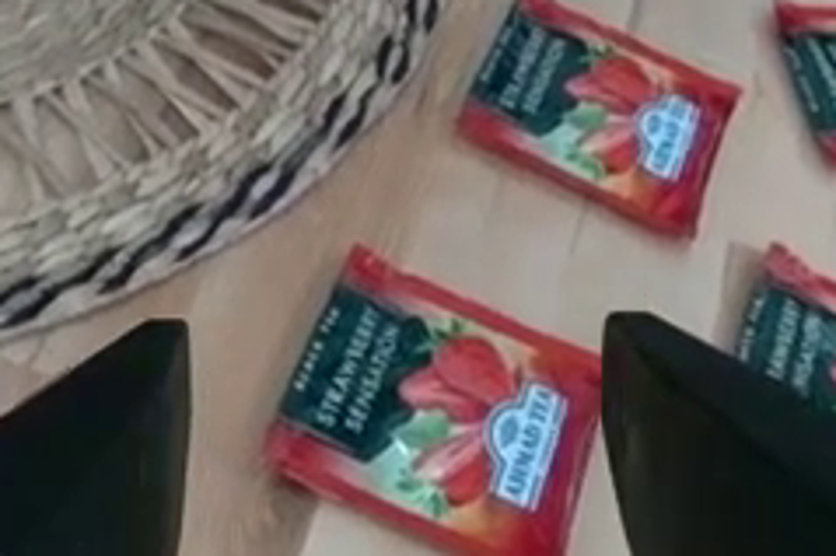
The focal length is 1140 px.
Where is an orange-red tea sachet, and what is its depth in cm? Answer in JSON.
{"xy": [438, 410], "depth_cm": 28.0}
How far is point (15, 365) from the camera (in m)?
0.271
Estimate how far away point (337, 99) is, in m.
0.326
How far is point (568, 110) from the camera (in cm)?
33.9
